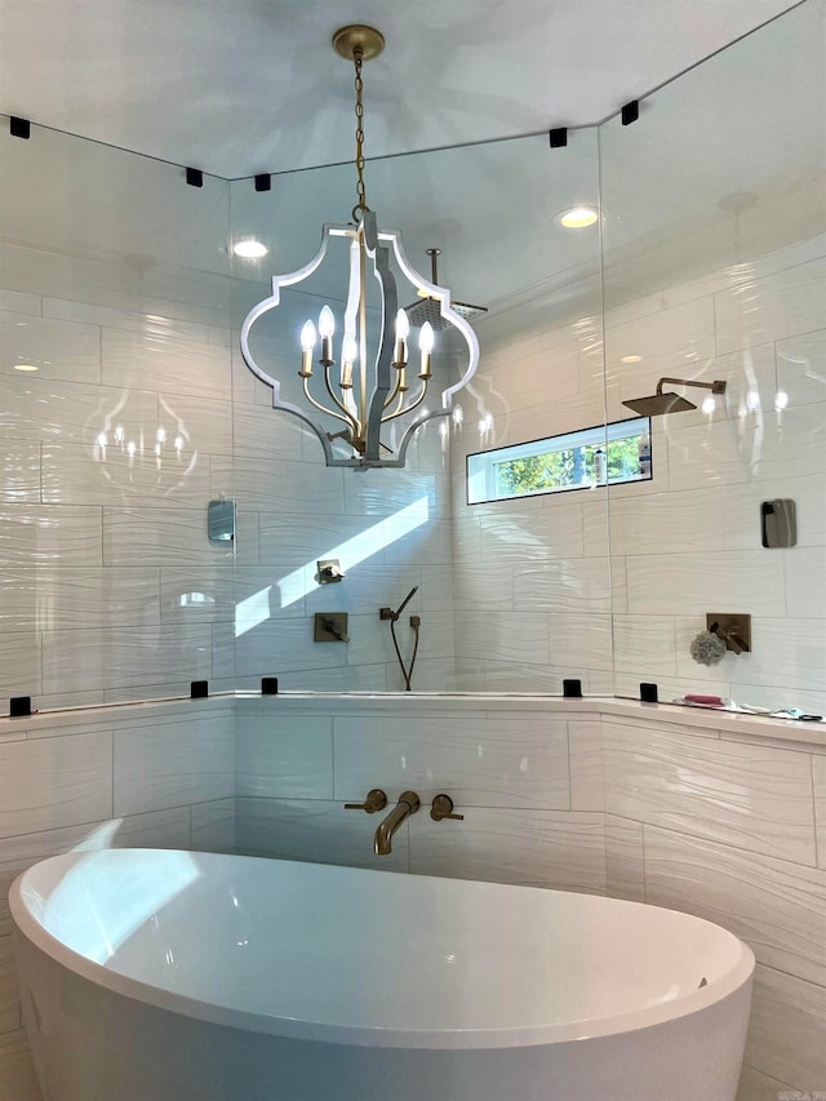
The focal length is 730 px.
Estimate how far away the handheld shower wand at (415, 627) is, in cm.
230.3
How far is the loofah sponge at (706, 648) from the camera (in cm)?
201.4
